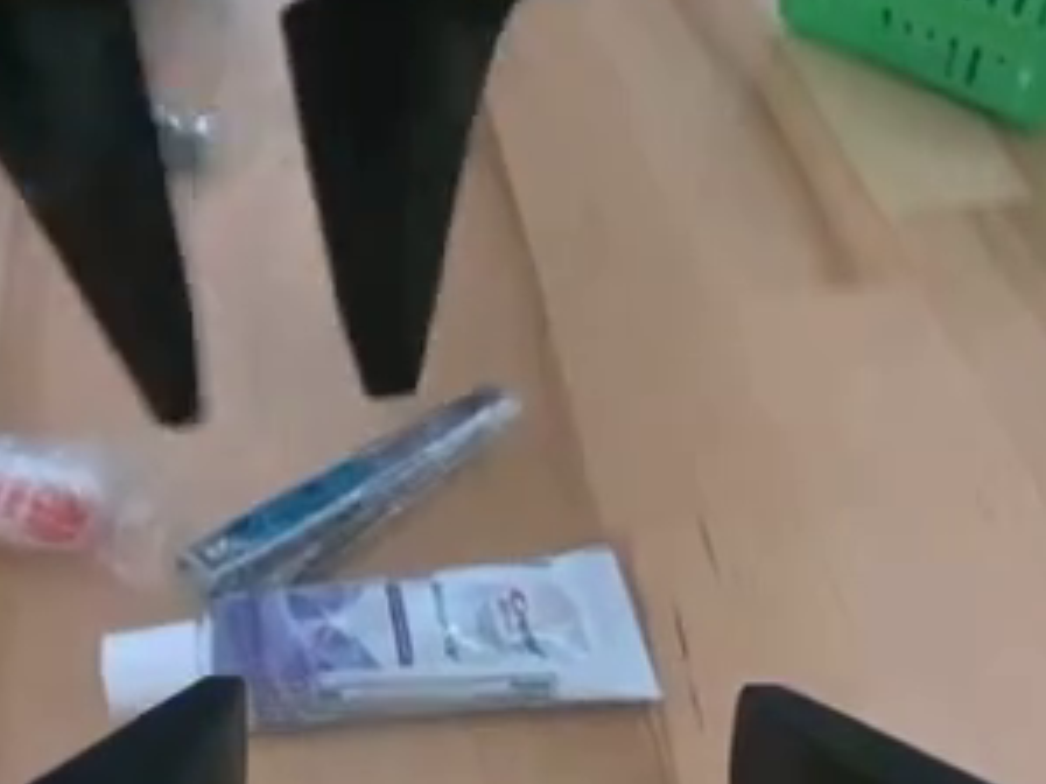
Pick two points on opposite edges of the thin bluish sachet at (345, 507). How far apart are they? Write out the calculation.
Physical size ≈ 8.1 cm
Edges: (195, 589), (515, 416)
Apparent size = √((515 - 195)² + (589 - 416)²) = 364 px
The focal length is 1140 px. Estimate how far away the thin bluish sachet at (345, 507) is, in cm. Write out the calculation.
Depth = focal length · physical size / apparent size = 1140 · 8.1 / 364 = 25.4 cm
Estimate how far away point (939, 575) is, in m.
0.23
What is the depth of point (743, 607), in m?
0.23
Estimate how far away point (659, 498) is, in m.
0.24
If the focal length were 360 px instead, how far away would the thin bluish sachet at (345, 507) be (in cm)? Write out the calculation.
Depth = focal length · physical size / apparent size = 360 · 8.1 / 364 = 8.0 cm
